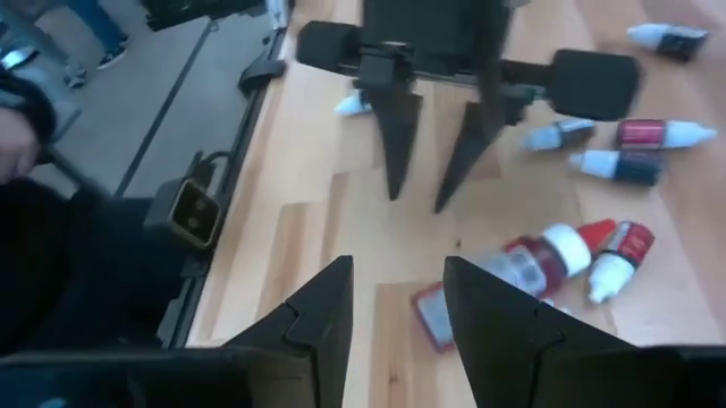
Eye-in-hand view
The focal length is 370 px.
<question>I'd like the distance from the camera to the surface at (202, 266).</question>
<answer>Estimated at 0.299m.</answer>
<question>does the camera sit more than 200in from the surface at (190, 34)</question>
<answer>no</answer>
